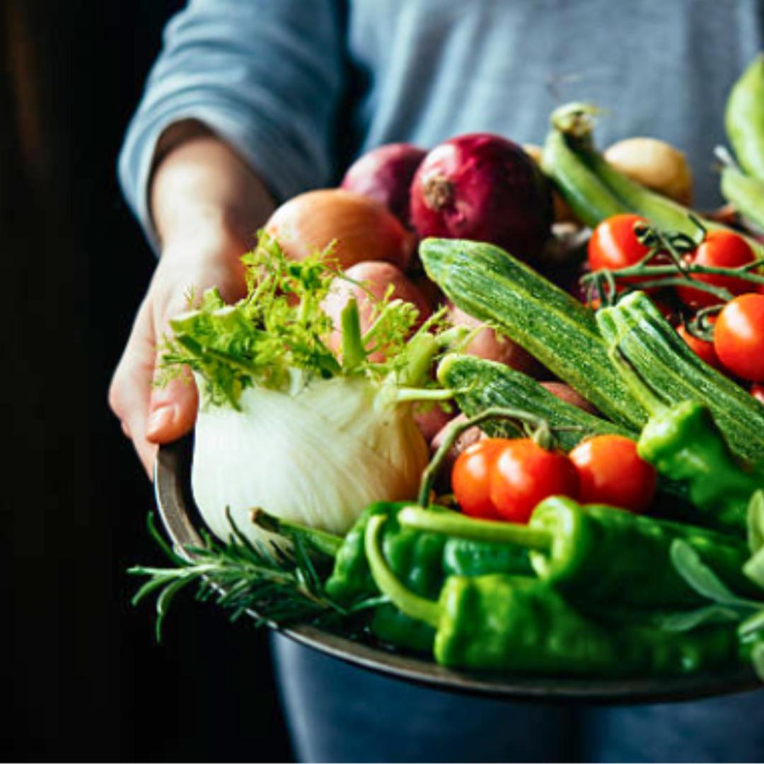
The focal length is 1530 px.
Is the pale green vegetable seen at (x=303, y=400)'s width under 0.3 m? (Y/N)
Answer: Y
What does the green pepper seen at (x=538, y=628) measure lengthwise? In metres, please.
Answer: around 0.145 m
How far away from the viewer does the zucchini seen at (x=533, y=319) sit? In metres, please.
Answer: 0.780 m from the camera.
what depth is the green pepper seen at (x=538, y=628) at
In metres, please.
Answer: Maybe 0.618 m.
For the rosemary sprig and the yellow onion seen at (x=340, y=227), which is farther from the camera?
Answer: The yellow onion is further.
